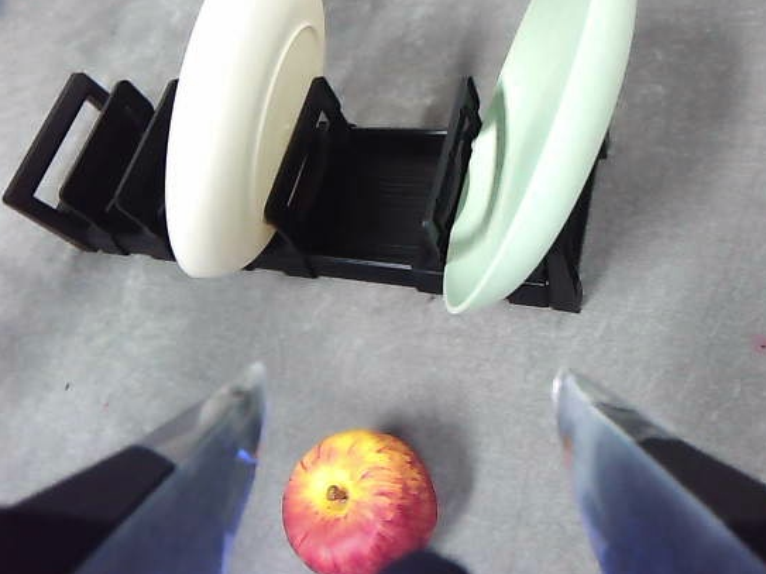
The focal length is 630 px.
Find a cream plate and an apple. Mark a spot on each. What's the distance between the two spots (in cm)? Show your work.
Cream plate: at (240, 103), depth: about 29.5 cm
Apple: at (361, 504), depth: about 29.4 cm
Difference across the image: about 19.4 cm
Depth difference = 29.5 - 29.4 = 0.1 cm
Total distance = sqrt(difference across the image^2 + depth difference^2) = sqrt(19.4^2 + 0.1^2) = 19.4 cm
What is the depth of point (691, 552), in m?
0.083
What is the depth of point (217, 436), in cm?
10.2
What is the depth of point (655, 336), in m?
0.343
